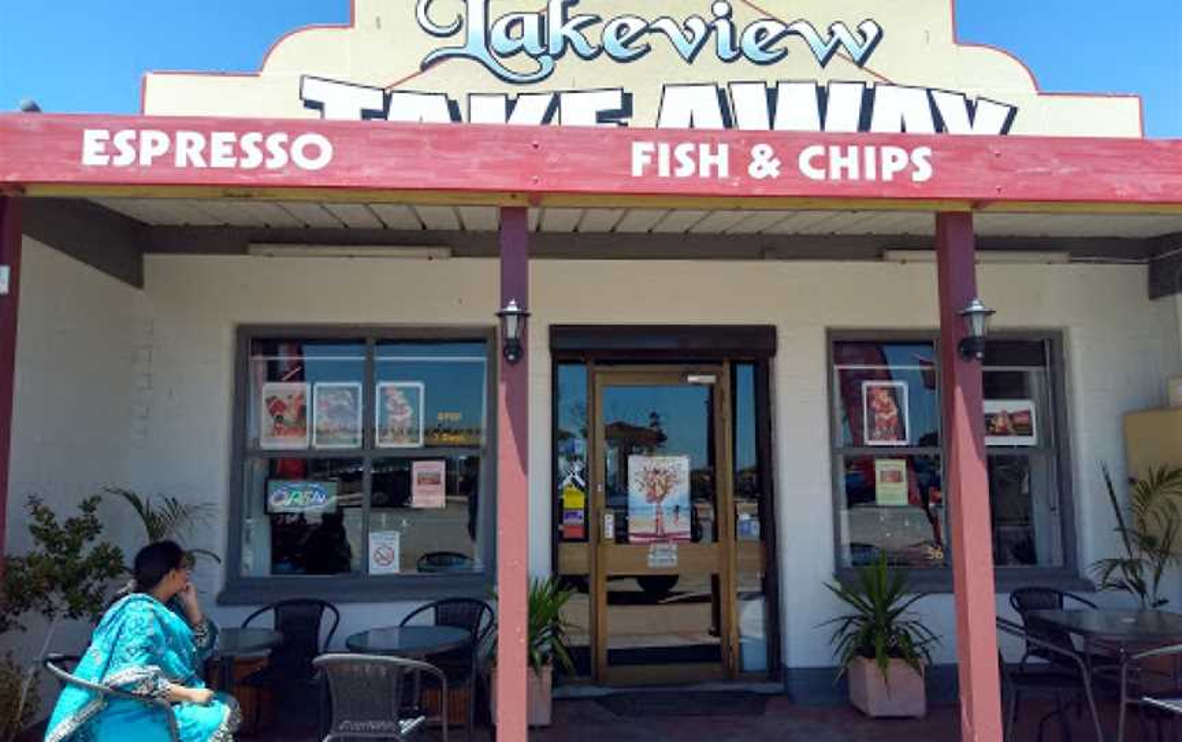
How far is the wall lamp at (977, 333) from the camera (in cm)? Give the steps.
Endpoints: (980, 299), (965, 357)
Physical size: about 27.7 cm
Apparent size = sqrt((980 - 965)^2 + (357 - 299)^2) = 60 px
Focal length: about 970 px
Distance = focal length * physical size / apparent size = 970 * 27.7 / 60 = 447.8 cm
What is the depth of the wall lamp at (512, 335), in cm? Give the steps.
Endpoints: (515, 299), (507, 361)
Physical size: about 28.6 cm
Apparent size = sqrt((515 - 507)^2 + (361 - 299)^2) = 63 px
Distance = focal length * physical size / apparent size = 970 * 28.6 / 63 = 440.3 cm
